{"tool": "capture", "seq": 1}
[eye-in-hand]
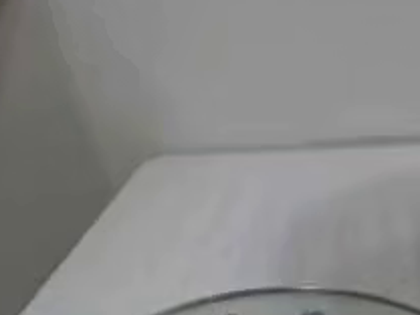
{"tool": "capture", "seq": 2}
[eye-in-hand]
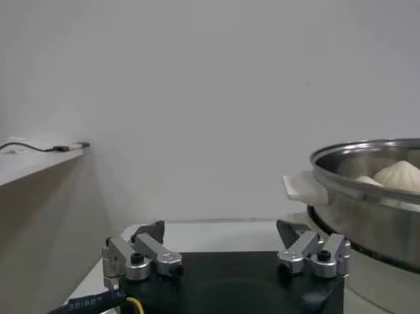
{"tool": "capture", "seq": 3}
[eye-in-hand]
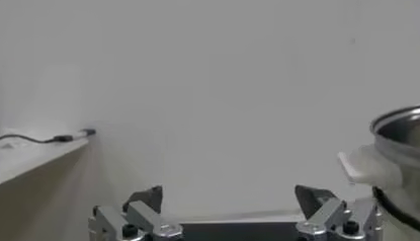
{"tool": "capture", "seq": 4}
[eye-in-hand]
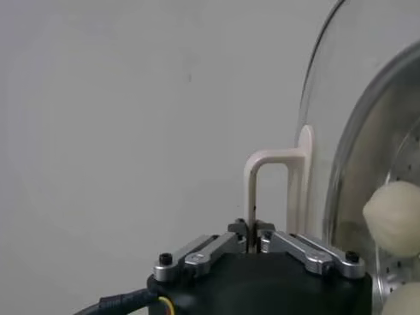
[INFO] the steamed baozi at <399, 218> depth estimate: 26 centimetres
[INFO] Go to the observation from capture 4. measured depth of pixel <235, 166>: 55 centimetres
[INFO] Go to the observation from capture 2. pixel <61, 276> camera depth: 80 centimetres
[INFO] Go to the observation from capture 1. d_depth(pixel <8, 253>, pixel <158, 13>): 15 centimetres
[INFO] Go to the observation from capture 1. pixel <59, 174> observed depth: 78 centimetres
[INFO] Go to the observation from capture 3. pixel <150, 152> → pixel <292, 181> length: 30 centimetres
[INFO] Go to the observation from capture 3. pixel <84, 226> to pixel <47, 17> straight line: 47 centimetres
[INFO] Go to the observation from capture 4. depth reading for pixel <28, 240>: 61 centimetres
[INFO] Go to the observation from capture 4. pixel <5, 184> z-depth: 60 centimetres
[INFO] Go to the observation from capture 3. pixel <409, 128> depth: 41 centimetres
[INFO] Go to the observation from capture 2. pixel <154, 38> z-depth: 65 centimetres
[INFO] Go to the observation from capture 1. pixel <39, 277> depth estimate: 84 centimetres
